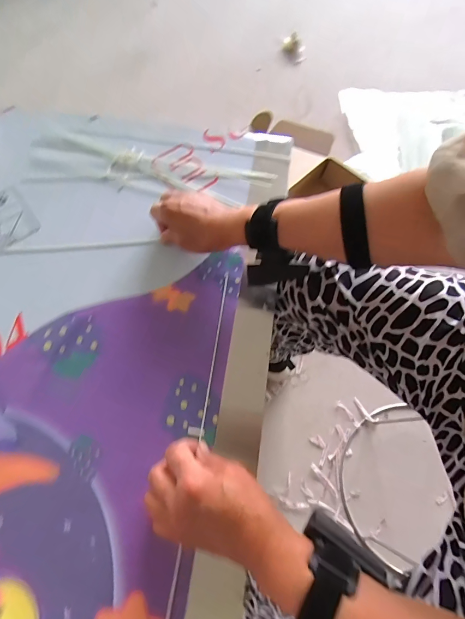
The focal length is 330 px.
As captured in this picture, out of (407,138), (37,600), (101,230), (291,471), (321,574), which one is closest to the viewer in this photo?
(321,574)

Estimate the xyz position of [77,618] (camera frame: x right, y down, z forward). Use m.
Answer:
(-0.136, 0.272, 0.292)

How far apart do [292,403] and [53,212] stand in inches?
25.60

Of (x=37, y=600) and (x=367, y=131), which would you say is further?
(x=367, y=131)

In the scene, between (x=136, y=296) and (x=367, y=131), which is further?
(x=367, y=131)

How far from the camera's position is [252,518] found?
0.873 feet

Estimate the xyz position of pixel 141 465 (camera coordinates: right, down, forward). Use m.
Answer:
(-0.094, 0.161, 0.342)

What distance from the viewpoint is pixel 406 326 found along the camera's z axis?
1.175ft

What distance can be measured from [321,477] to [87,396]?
591 millimetres

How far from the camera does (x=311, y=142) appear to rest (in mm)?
1092

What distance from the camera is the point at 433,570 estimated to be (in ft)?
1.037

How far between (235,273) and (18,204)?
32.2 cm

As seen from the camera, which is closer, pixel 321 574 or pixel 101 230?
pixel 321 574

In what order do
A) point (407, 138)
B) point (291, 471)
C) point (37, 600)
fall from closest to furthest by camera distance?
point (37, 600) → point (291, 471) → point (407, 138)

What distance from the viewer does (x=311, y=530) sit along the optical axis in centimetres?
28.6

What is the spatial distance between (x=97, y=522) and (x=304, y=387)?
23.39 inches

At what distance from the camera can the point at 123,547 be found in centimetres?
31.5

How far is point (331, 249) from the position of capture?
0.324 meters

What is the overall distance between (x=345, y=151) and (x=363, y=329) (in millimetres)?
950

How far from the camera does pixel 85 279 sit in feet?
1.399

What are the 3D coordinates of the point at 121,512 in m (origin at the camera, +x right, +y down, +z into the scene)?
(-0.109, 0.200, 0.327)

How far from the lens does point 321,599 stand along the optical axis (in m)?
0.232

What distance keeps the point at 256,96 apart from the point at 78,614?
4.917 feet
